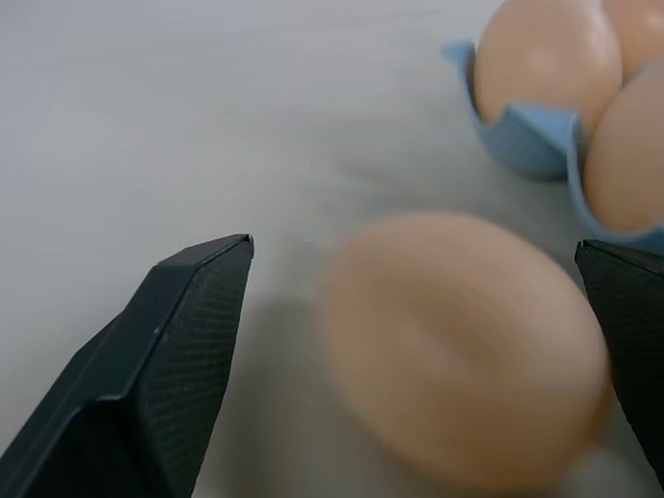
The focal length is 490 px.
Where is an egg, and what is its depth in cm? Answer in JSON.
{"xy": [464, 347], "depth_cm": 6.9}
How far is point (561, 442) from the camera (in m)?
0.07
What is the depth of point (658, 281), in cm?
7.4
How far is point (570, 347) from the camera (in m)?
0.07
